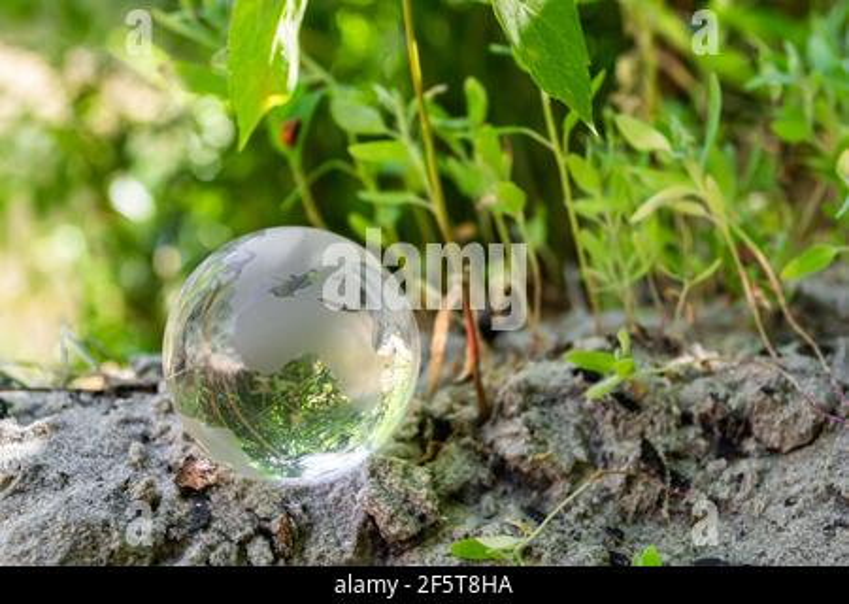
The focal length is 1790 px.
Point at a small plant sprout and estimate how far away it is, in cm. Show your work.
Position in the image: (519, 542)
Edges: (461, 559), (625, 472)
Size in pixels = √((625 − 461)² + (559 − 472)²) = 186 px
True size ≈ 4.3 cm
Depth = focal length × true size / size in pixels = 1790 × 4.3 / 186 = 41.4 cm
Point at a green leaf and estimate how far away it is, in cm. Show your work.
Position in the image: (712, 117)
Edges: (706, 165), (715, 74)
Size in pixels = √((715 − 706)² + (165 − 74)²) = 91 px
True size ≈ 2.4 cm
Depth = focal length × true size / size in pixels = 1790 × 2.4 / 91 = 47.2 cm
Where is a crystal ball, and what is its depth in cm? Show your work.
Position in the image: (291, 355)
Edges: (168, 323), (414, 387)
Size in pixels = √((414 − 168)² + (387 − 323)²) = 254 px
True size ≈ 6.0 cm
Depth = focal length × true size / size in pixels = 1790 × 6.0 / 254 = 42.3 cm
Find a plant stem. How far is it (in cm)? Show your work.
Position in the image: (570, 204)
Edges: (544, 93), (597, 325)
Size in pixels = √((597 − 544)² + (325 − 93)²) = 238 px
True size ≈ 6.4 cm
Depth = focal length × true size / size in pixels = 1790 × 6.4 / 238 = 48.1 cm
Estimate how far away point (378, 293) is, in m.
0.437
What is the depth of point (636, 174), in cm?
50.4
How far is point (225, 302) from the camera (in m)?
0.426
